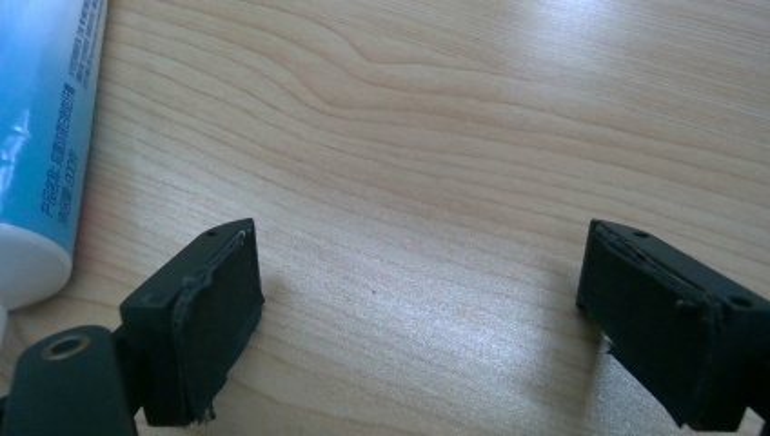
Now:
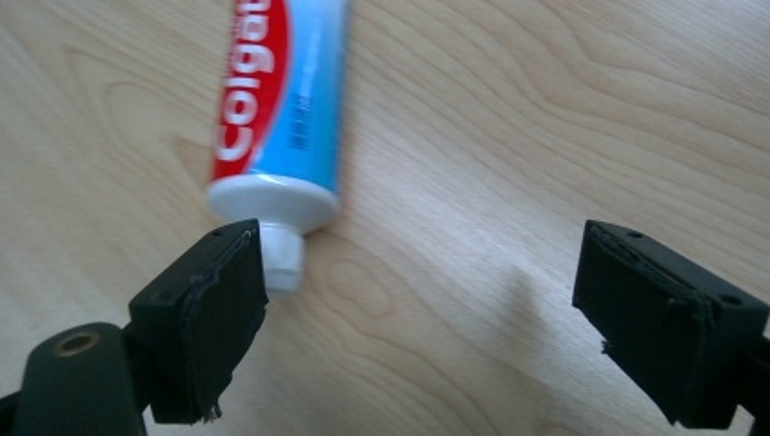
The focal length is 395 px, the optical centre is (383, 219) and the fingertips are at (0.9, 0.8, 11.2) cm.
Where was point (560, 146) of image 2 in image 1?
[346, 144]
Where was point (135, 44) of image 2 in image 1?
out of view
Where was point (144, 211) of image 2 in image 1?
out of view
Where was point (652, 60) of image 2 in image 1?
[427, 53]
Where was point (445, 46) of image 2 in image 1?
[216, 73]
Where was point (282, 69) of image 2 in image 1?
out of view
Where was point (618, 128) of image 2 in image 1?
[404, 116]
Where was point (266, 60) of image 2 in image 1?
out of view
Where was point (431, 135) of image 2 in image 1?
[202, 161]
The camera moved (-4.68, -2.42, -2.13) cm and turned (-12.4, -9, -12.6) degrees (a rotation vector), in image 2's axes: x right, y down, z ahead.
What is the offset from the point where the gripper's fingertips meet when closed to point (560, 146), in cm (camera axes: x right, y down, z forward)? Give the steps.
Match in image 1: (346, 144)
Lens distortion: small
Without the rotation = (346, 144) rotated by (12.4, 9, 12.6) degrees = (436, 51)
Disparity in x = 436 - 560 = -124 px
Pixels from centre = 436 - 383 = 53 px
Depth = (focal length * move right - pixels from centre * move ahead) / disparity = (395 * (-4.68) - 53 * (-2.13)) / (-124) = (-1848.6 - (-112.89)) / (-124) = -1735.71 / (-124) = 14.0 cm
Right of the camera = (x - centre x) * depth / focal length = (560 - 383) * 14.0 / 395 = 6.3 cm
Down from the camera = (y - centre y) * depth / focal length = (146 - 219) * 14.0 / 395 = -2.6 cm
Offset = (right, down, depth) - fingertips = (6.3, -2.6, 14.0) - (0.9, 0.8, 11.2) = (5.4, -3.4, 2.8) cm
Would the fingertips close on that exact spot? no
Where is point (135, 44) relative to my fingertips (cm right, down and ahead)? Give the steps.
Match in image 1: out of view, so can't triangulate
Depth ~ 16.4 cm
Right of the camera = (x - centre x) * depth / focal length = (135 - 383) * 16.4 / 395 = -10.3 cm
Down from the camera = (y - centre y) * depth / focal length = (44 - 219) * 16.4 / 395 = -7.3 cm
Offset = (right, down, depth) - fingertips = (-10.3, -7.3, 16.4) - (0.9, 0.8, 11.2) = (-11.2, -8.1, 5.2) cm
Would the fingertips close on that exact spot? no
